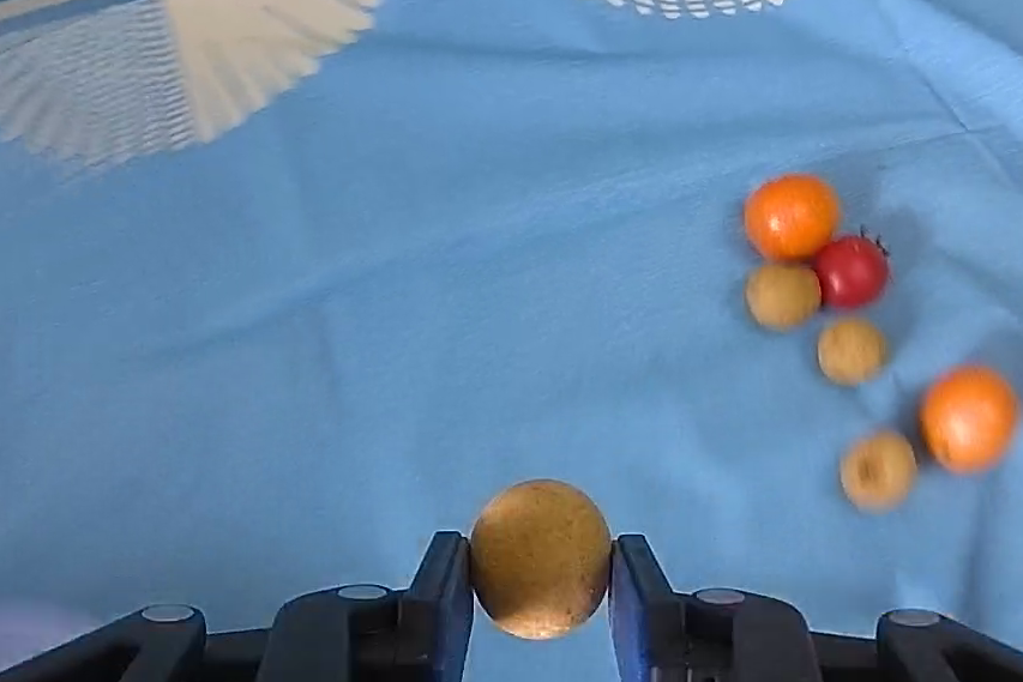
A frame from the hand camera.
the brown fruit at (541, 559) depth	12.9 cm.
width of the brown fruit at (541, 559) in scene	2.1 cm.
